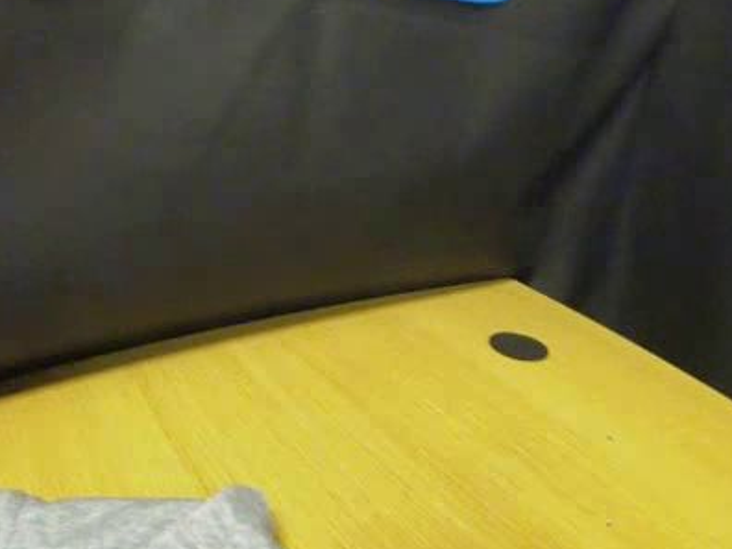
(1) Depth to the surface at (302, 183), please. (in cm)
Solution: Roughly 40.5 cm.
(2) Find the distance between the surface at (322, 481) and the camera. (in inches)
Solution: Roughly 11.6 in.
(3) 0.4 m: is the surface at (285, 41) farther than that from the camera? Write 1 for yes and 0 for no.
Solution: 0
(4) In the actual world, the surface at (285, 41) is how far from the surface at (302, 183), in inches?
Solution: Roughly 4.5 in.
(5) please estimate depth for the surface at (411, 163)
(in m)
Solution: Roughly 0.443 m.
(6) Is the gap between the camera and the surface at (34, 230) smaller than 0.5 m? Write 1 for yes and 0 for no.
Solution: 1
